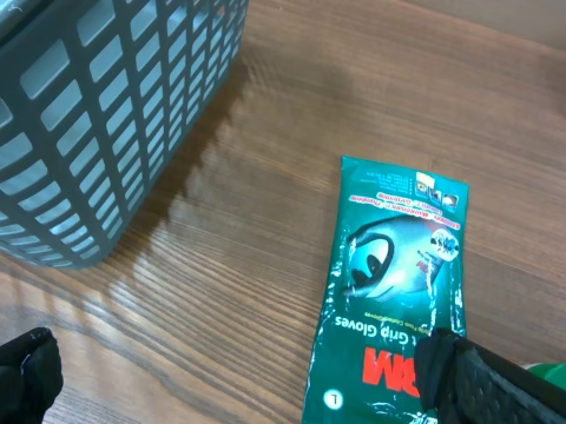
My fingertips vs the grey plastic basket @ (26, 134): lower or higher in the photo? lower
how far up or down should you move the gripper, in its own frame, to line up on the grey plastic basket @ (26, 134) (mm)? up 29 mm
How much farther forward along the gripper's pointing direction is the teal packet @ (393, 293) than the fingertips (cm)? 21.5 cm
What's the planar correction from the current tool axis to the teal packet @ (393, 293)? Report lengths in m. right 0.139 m and down 0.152 m
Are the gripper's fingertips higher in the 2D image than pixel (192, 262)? no
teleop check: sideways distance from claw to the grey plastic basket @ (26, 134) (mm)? left 95 mm
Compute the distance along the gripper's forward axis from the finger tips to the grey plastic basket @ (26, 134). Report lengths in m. 0.095 m
